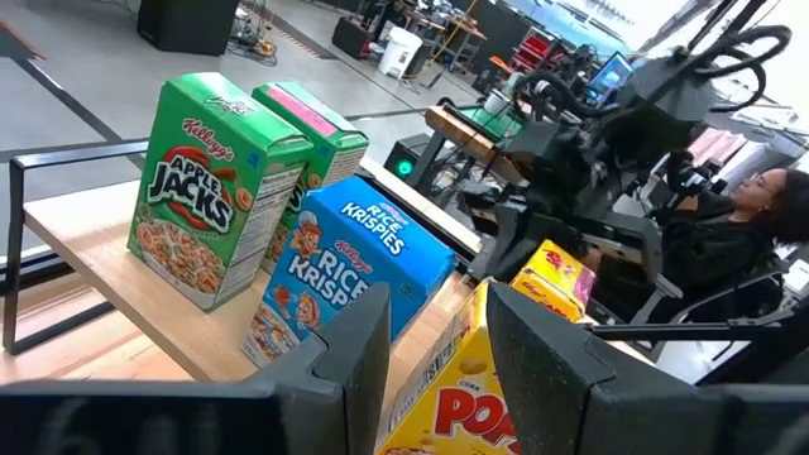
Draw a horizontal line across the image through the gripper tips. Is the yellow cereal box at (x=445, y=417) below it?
Yes.

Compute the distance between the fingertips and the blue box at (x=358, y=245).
0.089 metres.

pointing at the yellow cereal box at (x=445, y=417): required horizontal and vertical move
0.008 metres right, 0.099 metres down.

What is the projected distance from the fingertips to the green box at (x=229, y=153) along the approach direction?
0.119 metres.

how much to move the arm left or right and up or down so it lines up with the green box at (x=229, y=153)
0.104 metres left, 0.020 metres up.

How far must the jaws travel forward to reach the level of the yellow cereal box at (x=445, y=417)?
0.061 metres.

